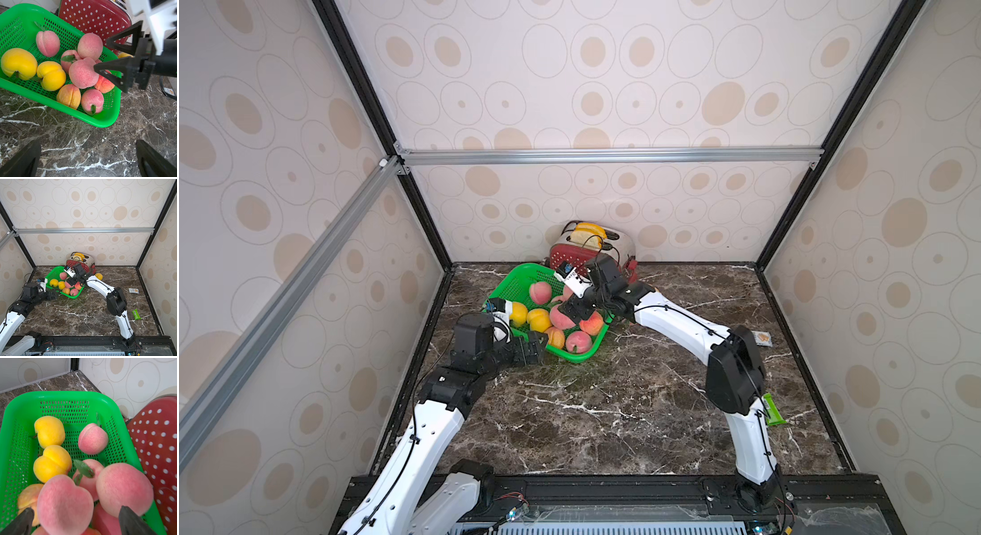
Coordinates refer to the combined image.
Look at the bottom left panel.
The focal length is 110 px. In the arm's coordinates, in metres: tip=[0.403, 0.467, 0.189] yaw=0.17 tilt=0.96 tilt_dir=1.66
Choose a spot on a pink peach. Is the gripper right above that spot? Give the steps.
Pink peach: at (65, 505)
Where the gripper would land: (74, 512)
Offset right in the image ≈ -0.010 m
Offset up in the image ≈ 0.007 m
Image right, in the arm's axes = (cos(yaw), sin(yaw)) = (cos(0.17), sin(0.17)) = (0.986, 0.169)
Image up, in the arm's axes = (-sin(yaw), cos(yaw)) = (-0.169, 0.986)
Move = offset right × image right + offset up × image up = -0.010 × (0.986, 0.169) + 0.007 × (-0.169, 0.986) = (-0.011, 0.005) m
New position = tip + move = (0.403, 0.467) + (-0.011, 0.005) = (0.392, 0.472) m
Distance to move = √((-0.011)² + 0.005²) = 0.012 m
Lined up (within 0.02 m)? 0.012 < 0.02, so yes
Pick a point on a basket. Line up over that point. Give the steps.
Basket: at (57, 394)
Where the gripper would land: (74, 512)
Offset right in the image ≈ -0.045 m
Offset up in the image ≈ 0.244 m
Image right, in the arm's axes = (cos(yaw), sin(yaw)) = (cos(0.17), sin(0.17)) = (0.986, 0.169)
Image up, in the arm's axes = (-sin(yaw), cos(yaw)) = (-0.169, 0.986)
Move = offset right × image right + offset up × image up = -0.045 × (0.986, 0.169) + 0.244 × (-0.169, 0.986) = (-0.086, 0.233) m
New position = tip + move = (0.403, 0.467) + (-0.086, 0.233) = (0.317, 0.700) m
Distance to move = √((-0.086)² + 0.233²) = 0.248 m
Lined up to begin with (within 0.02 m)? 0.248 ≥ 0.02, so no
